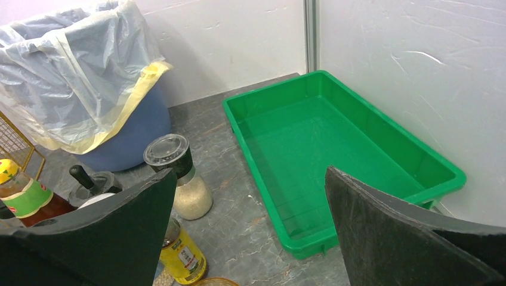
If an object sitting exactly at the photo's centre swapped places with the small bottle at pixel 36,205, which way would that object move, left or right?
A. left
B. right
A
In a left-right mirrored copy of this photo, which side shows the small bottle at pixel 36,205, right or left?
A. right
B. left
A
